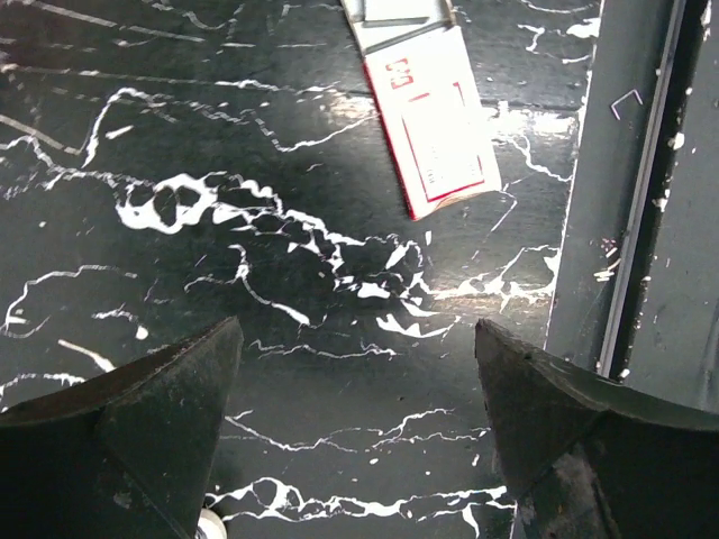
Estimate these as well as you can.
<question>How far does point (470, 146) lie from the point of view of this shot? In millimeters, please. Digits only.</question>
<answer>181</answer>
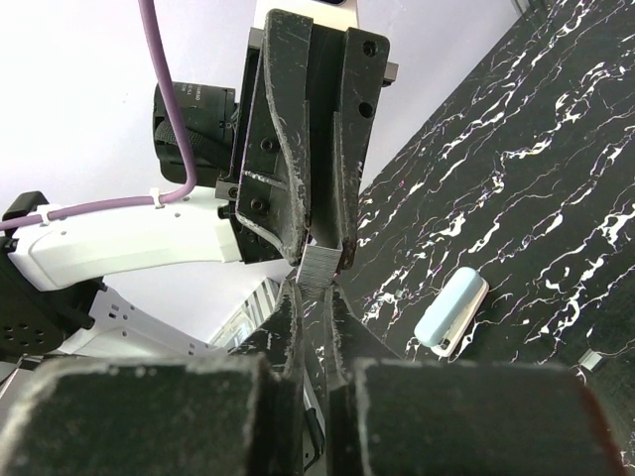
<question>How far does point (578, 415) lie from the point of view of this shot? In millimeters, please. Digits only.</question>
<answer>32</answer>
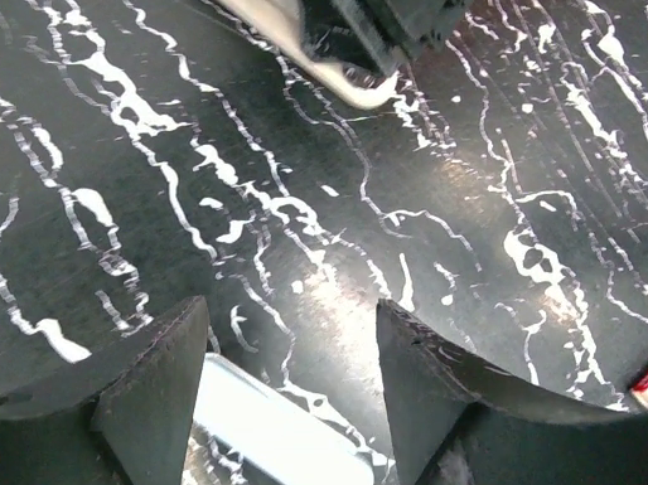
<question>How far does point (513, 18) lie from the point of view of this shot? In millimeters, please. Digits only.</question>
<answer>331</answer>
